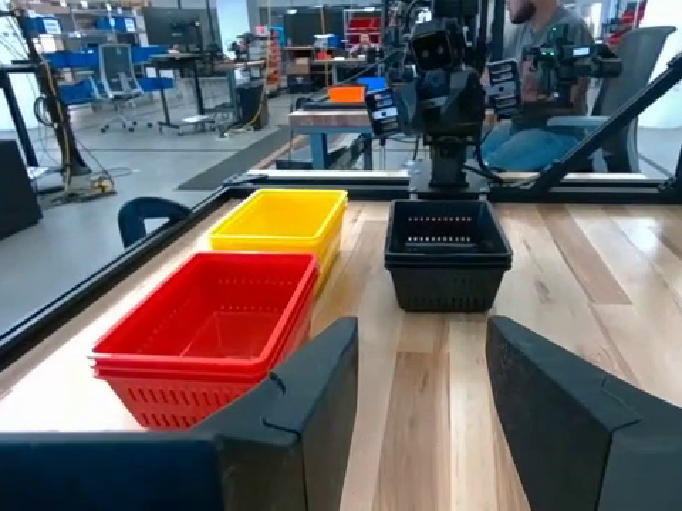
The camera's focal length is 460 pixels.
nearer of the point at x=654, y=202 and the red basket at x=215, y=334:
red basket at x=215, y=334
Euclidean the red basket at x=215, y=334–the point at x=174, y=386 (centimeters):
11.4
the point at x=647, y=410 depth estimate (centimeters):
5.8
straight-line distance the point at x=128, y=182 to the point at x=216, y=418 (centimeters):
393.6
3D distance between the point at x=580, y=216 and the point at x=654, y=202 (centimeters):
14.0
